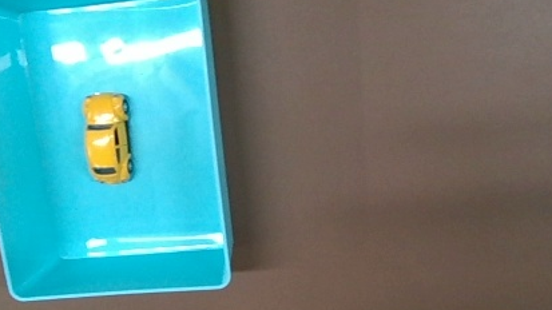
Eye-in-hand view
the way the yellow beetle car has to move sideways to be horizontally centred in the shot: right.
Measured along the camera's axes, the move that sends the yellow beetle car at pixel (106,108) to where the teal bin at pixel (52,42) is comes to 6.6 cm left, 7.9 cm up and 1.2 cm forward.
